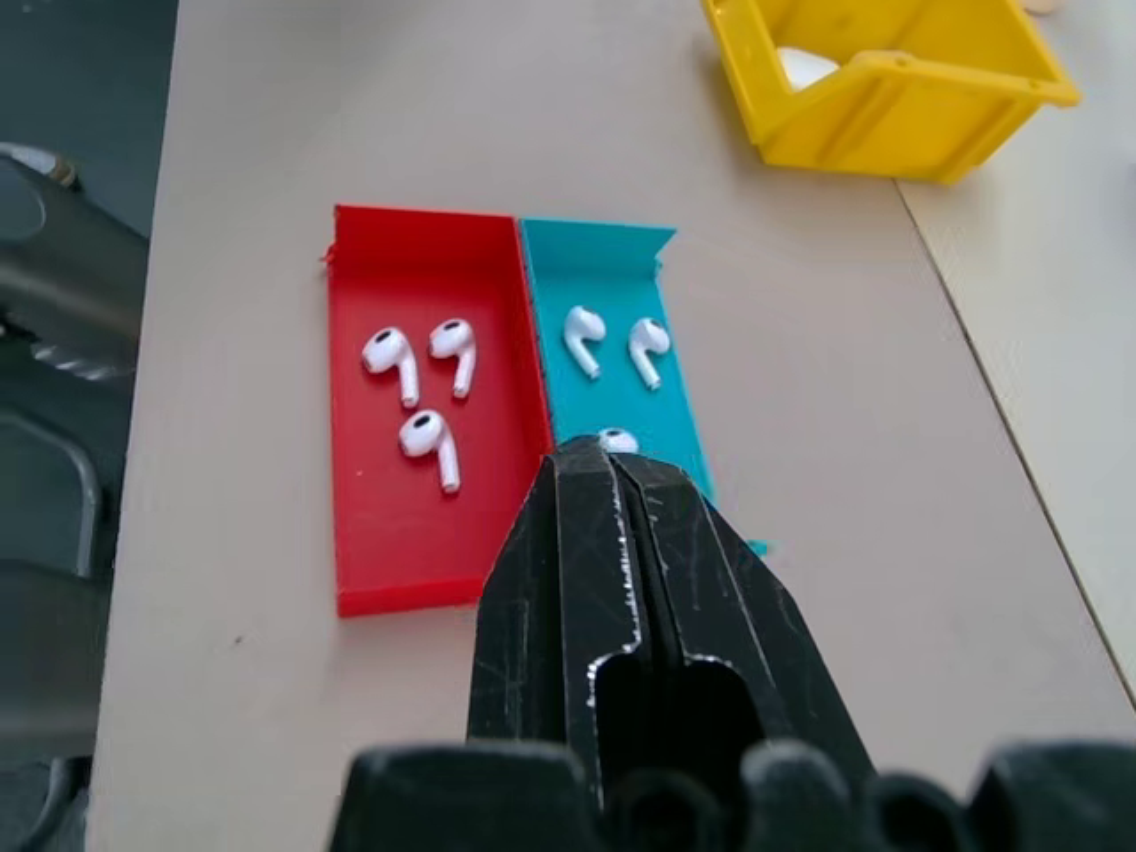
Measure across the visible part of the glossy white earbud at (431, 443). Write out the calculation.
Real size ~ 2.6 cm
Edges: (408, 420), (458, 470)
Size in pixels = sqrt((458 - 408)**2 + (470 - 420)**2) = 71 px
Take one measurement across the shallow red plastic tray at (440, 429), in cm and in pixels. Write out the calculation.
Real size ~ 14.9 cm
Edges: (435, 213), (445, 603)
Size in pixels = sqrt((445 - 435)**2 + (603 - 213)**2) = 390 px
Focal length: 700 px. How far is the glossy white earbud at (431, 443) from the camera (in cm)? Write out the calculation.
Distance = focal length * real size / size in pixels = 700 * 2.6 / 71 = 25.6 cm
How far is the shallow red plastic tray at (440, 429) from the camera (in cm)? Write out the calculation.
Distance = focal length * real size / size in pixels = 700 * 14.9 / 390 = 26.7 cm
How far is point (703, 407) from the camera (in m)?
0.306
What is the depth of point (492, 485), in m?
0.262
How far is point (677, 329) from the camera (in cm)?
32.1
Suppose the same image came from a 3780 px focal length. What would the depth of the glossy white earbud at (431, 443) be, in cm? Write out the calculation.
Distance = focal length * real size / size in pixels = 3780 * 2.6 / 71 = 138.4 cm
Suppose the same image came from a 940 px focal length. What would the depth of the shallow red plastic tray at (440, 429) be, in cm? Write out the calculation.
Distance = focal length * real size / size in pixels = 940 * 14.9 / 390 = 35.9 cm
